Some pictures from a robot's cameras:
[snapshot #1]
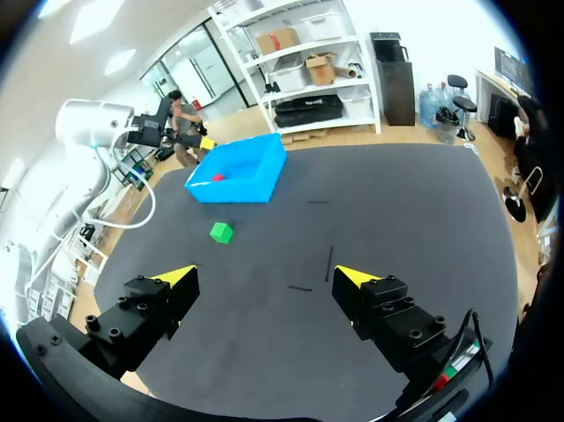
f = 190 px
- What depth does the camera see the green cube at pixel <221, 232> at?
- 348 mm.
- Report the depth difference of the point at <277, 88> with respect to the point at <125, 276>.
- 1136 mm.
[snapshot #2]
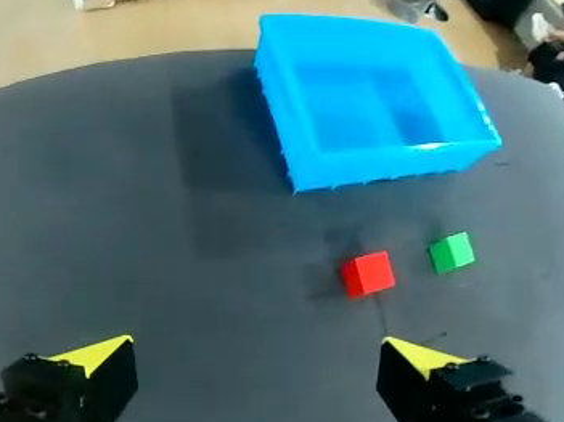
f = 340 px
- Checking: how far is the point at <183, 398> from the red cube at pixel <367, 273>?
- 170 mm.
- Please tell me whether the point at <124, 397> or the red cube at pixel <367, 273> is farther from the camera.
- The red cube at pixel <367, 273>.
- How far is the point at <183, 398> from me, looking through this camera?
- 214 mm.
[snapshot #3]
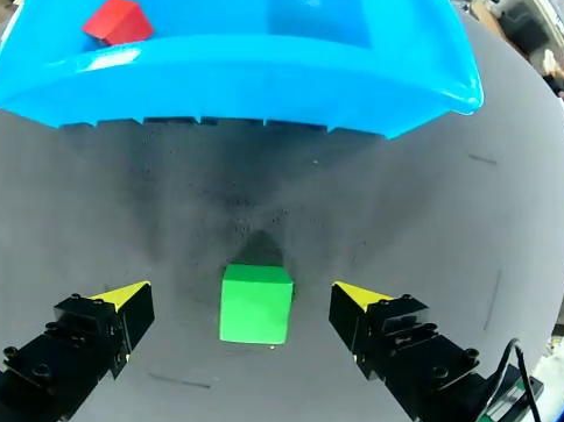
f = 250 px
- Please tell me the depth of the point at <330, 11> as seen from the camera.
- 123 mm.
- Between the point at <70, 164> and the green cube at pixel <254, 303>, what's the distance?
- 137 mm.
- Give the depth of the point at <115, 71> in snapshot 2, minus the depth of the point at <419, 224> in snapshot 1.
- 79 mm.
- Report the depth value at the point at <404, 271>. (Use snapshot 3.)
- 134 mm.
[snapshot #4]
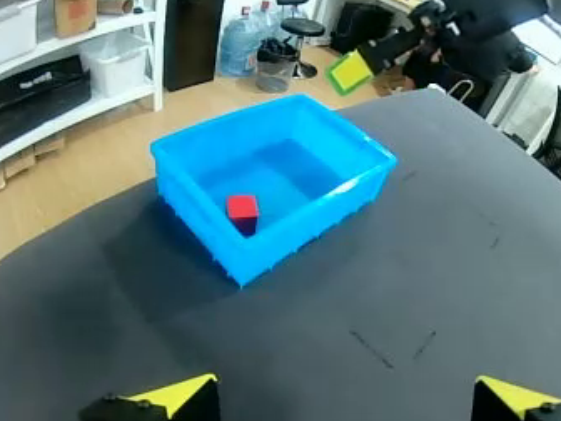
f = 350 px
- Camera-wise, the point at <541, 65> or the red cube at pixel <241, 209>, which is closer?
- The red cube at pixel <241, 209>.
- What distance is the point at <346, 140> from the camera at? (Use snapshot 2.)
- 332 mm.
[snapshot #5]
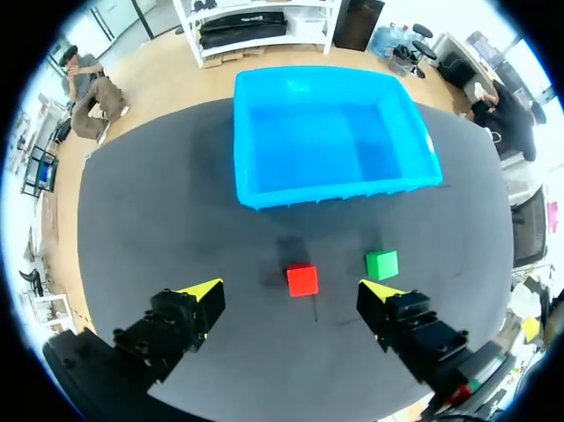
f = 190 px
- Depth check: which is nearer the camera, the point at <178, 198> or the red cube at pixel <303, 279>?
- The red cube at pixel <303, 279>.
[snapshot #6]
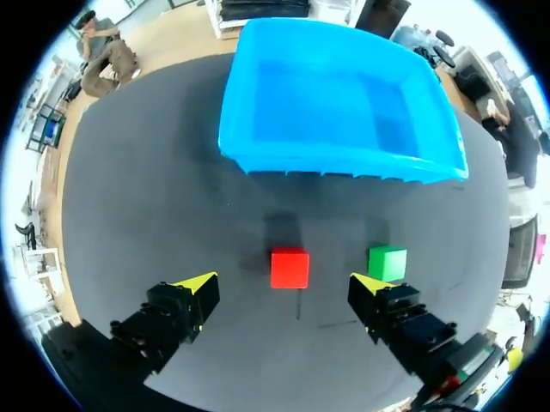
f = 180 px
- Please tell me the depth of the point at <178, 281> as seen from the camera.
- 156 mm.
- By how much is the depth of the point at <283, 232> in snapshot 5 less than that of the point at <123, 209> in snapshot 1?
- 2270 mm.
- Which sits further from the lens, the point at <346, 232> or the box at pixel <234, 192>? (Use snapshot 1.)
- The box at pixel <234, 192>.
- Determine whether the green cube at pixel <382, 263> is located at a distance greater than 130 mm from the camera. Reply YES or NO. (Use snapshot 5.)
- YES.
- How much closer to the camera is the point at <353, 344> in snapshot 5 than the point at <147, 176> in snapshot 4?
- 1254 mm.
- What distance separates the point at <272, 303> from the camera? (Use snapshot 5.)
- 202 mm.
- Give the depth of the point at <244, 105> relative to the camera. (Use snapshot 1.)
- 3528 mm.
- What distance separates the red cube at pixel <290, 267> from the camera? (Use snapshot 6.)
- 136 mm.
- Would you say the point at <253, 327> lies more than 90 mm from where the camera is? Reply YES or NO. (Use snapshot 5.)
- YES.
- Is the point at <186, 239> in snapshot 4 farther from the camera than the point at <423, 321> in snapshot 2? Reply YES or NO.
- YES.
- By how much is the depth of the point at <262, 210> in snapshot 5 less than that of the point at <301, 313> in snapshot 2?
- 42 mm.
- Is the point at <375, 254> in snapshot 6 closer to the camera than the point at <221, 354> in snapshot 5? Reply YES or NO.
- YES.
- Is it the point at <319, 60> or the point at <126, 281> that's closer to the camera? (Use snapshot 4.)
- The point at <126, 281>.
